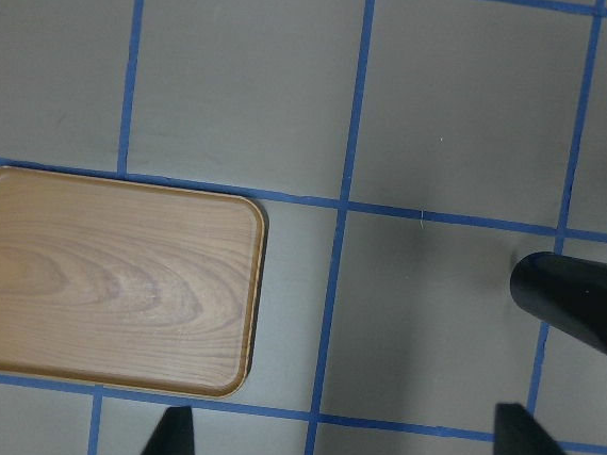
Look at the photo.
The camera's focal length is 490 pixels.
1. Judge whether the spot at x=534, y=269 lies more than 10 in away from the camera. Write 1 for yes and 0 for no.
1
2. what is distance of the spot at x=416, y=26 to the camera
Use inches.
20.9 in.
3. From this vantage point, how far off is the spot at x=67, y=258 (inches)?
21.1 in.
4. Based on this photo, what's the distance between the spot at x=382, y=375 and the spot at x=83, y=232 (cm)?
36.5 cm.
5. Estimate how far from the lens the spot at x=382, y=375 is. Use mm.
548 mm.
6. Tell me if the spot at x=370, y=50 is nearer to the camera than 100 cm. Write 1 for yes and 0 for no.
1
